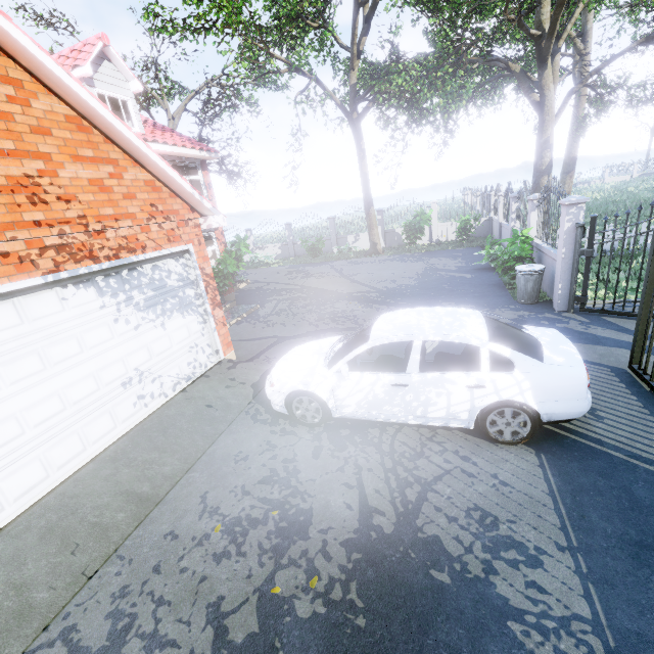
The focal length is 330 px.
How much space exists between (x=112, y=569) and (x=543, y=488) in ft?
15.2

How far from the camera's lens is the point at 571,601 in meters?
2.58

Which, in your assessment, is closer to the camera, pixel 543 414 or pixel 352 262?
pixel 543 414

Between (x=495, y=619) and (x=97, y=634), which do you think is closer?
(x=495, y=619)

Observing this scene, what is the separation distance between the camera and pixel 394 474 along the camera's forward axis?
4.02 metres

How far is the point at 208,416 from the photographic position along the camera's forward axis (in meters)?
5.63

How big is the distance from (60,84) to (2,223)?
1988mm

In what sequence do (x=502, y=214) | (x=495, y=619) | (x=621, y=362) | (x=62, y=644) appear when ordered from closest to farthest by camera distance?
(x=495, y=619), (x=62, y=644), (x=621, y=362), (x=502, y=214)

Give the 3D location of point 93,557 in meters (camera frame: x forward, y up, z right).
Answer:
(3.52, -2.48, -2.51)

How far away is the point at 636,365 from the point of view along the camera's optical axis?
16.8 feet

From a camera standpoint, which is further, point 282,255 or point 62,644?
point 282,255

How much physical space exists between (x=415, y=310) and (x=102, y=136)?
5.43 metres

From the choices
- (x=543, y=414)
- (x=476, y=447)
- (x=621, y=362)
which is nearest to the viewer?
(x=543, y=414)

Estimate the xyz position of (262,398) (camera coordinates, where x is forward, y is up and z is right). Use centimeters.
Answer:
(620, -135, -123)

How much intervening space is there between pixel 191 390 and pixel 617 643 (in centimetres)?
615

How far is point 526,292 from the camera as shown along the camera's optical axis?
28.0ft

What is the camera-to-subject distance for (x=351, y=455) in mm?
4441

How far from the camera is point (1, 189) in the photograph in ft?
12.4

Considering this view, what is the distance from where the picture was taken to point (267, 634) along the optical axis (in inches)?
106

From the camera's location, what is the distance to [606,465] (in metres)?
3.70

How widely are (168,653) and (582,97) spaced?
1613 inches

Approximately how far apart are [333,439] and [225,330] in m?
3.97

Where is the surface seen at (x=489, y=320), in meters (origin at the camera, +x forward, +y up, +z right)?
(8.04, 0.16, 4.01)
